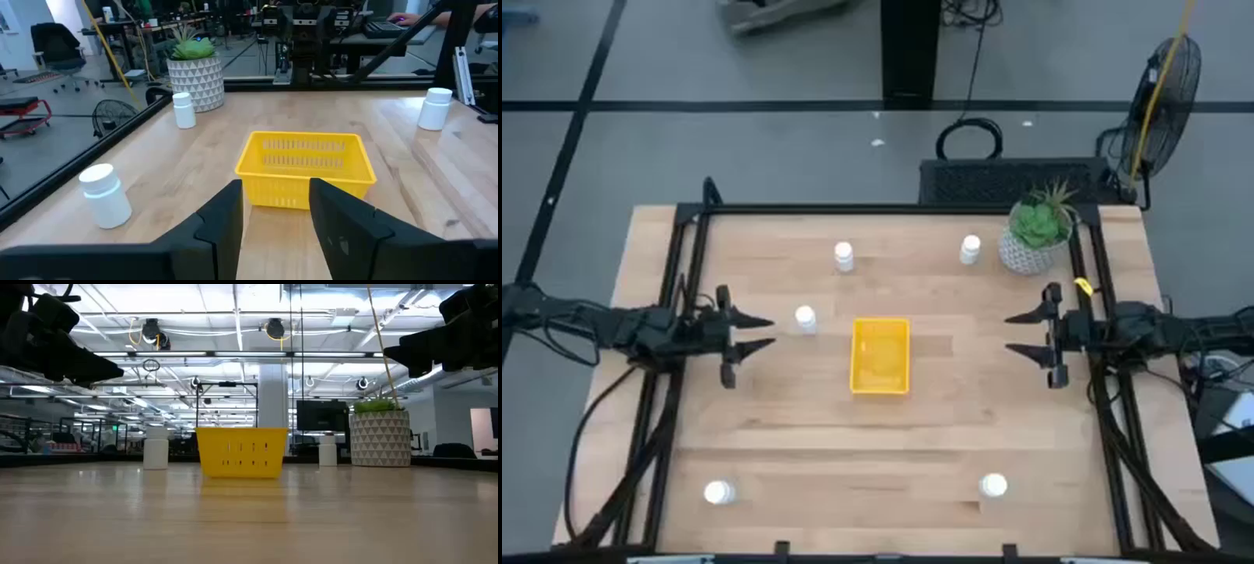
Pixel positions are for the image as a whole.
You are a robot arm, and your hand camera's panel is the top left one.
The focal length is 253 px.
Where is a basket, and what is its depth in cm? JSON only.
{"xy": [306, 168], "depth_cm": 37.2}
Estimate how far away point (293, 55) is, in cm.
68.6
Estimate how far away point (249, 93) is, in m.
0.743
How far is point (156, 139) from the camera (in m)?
0.510
